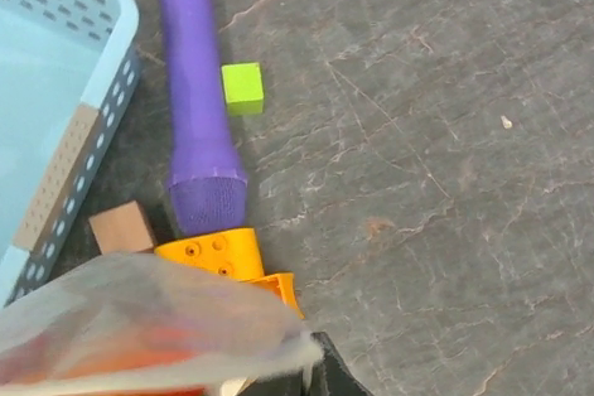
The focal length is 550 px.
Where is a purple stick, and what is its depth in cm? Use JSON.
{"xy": [201, 102], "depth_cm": 33.0}
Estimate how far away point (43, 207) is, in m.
0.269
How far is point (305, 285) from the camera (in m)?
0.367
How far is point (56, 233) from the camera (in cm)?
30.6
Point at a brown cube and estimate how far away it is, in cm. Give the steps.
Location: (121, 228)
Edge pixels: (96, 242), (146, 224)
Size in pixels = √((146 − 96)² + (242 − 224)²) = 53 px
Real size ≈ 3.1 cm
Depth = focal length × real size ÷ size in pixels = 550 × 3.1 ÷ 53 = 32.2 cm
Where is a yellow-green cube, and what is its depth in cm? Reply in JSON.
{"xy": [244, 87], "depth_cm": 34.4}
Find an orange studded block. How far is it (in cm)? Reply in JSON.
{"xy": [222, 251], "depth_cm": 32.4}
